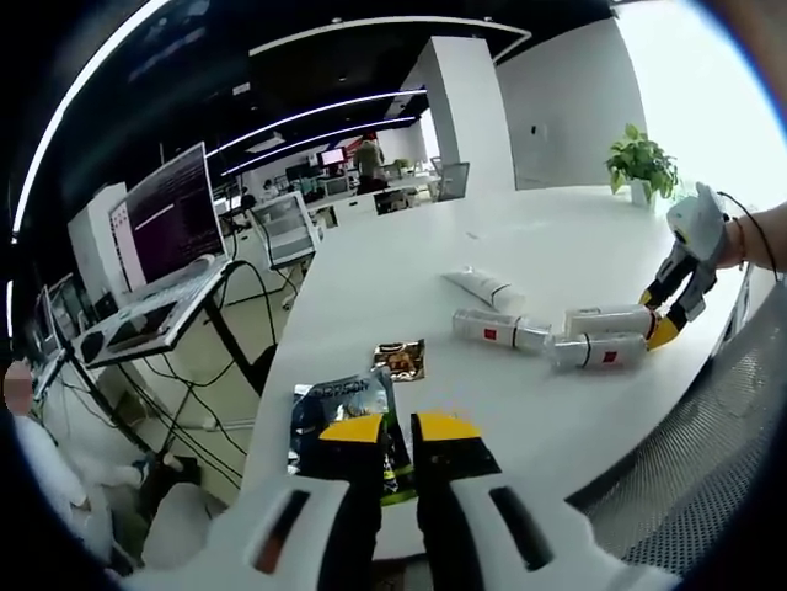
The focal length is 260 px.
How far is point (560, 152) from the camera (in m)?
2.447
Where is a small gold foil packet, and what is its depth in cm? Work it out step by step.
Pixel: (402, 357)
Endpoints: (374, 360), (423, 360)
Span in the image = 423 - 374 = 49 px
Physical span: about 6.1 cm
Depth = focal length * physical span / span in the image = 260 * 6.1 / 49 = 32.4 cm
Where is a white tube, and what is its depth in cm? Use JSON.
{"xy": [496, 292], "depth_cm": 34.5}
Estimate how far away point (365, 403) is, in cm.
25.6
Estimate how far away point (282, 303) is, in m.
2.326
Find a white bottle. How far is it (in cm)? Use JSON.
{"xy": [583, 351], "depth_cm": 21.8}
